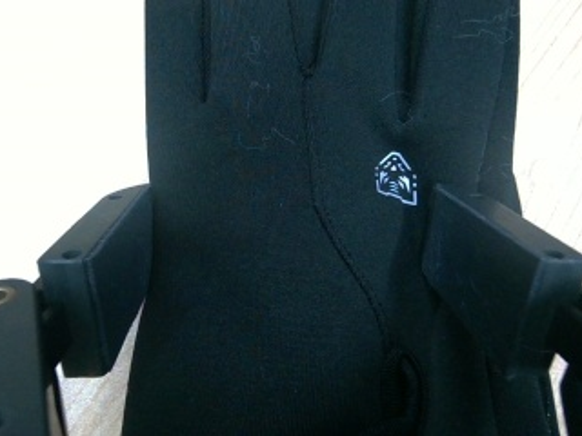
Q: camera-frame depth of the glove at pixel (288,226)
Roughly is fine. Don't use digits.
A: ten centimetres
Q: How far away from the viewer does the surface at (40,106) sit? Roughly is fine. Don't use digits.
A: eleven centimetres
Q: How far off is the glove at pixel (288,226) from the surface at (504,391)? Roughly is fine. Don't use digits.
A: six centimetres
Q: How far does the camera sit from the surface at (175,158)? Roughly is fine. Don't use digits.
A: ten centimetres
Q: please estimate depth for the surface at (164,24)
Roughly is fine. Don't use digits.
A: eleven centimetres
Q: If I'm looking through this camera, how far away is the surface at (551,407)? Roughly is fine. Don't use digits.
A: nine centimetres
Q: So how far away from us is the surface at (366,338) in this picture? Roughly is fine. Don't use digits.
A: nine centimetres
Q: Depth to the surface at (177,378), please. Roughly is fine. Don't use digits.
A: nine centimetres
